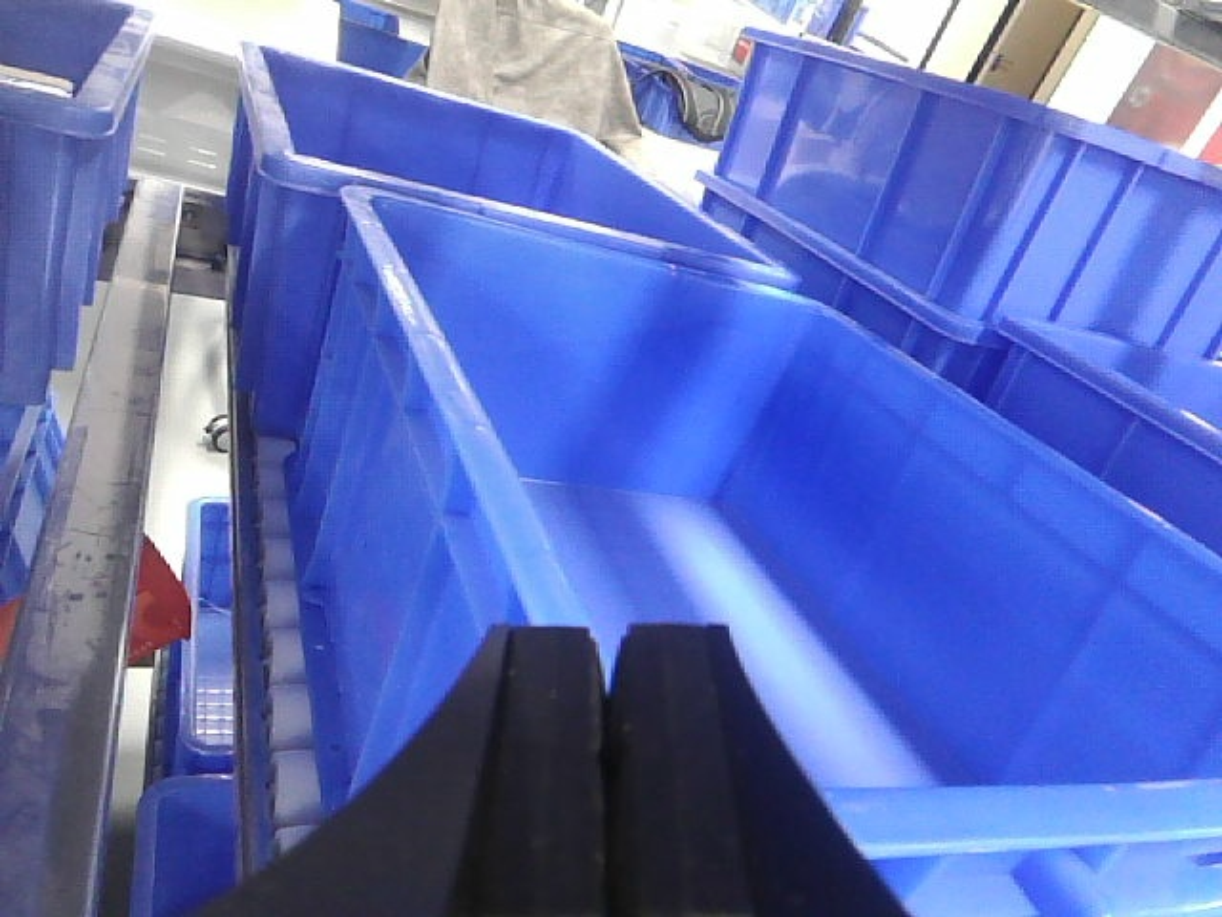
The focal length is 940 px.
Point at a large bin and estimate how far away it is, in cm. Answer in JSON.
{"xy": [999, 205], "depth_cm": 73.0}
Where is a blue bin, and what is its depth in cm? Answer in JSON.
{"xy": [65, 148], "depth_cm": 46.6}
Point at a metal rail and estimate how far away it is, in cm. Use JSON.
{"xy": [62, 679], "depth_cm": 35.7}
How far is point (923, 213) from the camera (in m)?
0.81
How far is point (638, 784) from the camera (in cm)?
8.4
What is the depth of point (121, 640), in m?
0.39
